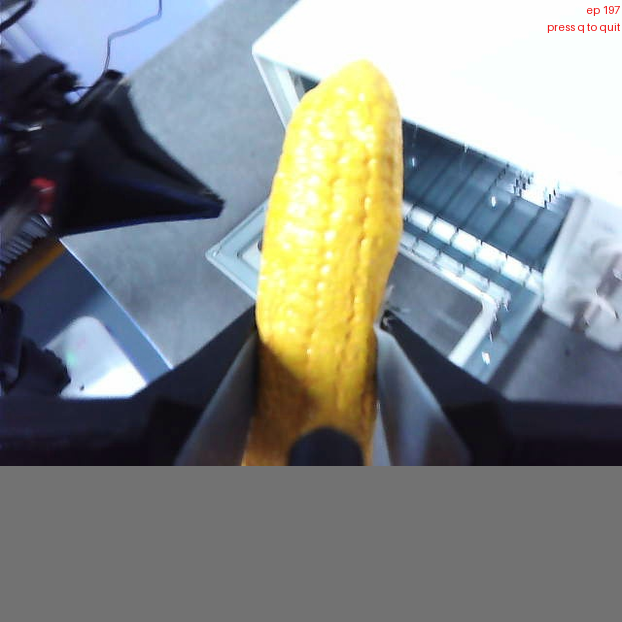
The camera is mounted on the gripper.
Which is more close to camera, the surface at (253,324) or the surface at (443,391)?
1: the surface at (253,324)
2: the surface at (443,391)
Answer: 2
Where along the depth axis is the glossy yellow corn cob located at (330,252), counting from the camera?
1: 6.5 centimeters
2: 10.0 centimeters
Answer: 2
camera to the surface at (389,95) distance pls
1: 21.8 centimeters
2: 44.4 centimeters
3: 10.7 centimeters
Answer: 3
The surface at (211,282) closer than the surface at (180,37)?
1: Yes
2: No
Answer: 1
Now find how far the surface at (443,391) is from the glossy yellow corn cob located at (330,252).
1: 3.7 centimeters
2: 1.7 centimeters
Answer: 1
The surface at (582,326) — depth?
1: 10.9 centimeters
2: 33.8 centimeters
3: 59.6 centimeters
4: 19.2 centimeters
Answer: 2
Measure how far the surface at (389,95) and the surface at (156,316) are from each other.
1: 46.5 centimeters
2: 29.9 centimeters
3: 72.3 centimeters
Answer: 1
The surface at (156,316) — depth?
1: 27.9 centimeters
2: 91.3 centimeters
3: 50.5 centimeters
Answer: 3
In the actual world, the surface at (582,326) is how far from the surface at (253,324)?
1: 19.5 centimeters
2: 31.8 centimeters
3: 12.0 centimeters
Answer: 2
